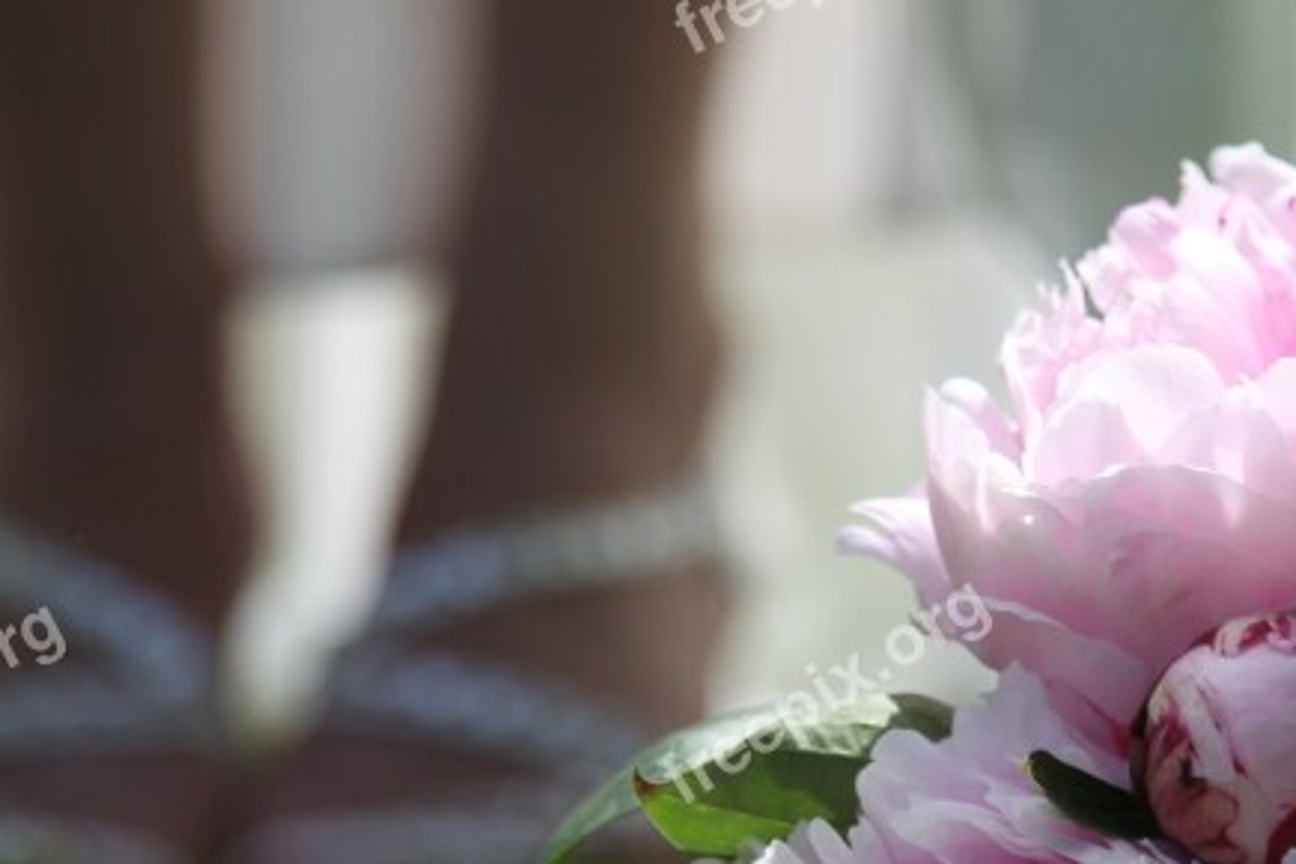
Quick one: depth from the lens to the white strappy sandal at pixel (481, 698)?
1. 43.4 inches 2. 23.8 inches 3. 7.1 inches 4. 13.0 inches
1
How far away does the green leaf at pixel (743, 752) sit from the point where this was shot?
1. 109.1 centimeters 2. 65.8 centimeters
2
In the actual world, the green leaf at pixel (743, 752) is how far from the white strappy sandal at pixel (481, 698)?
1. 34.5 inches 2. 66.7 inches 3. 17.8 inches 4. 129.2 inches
3
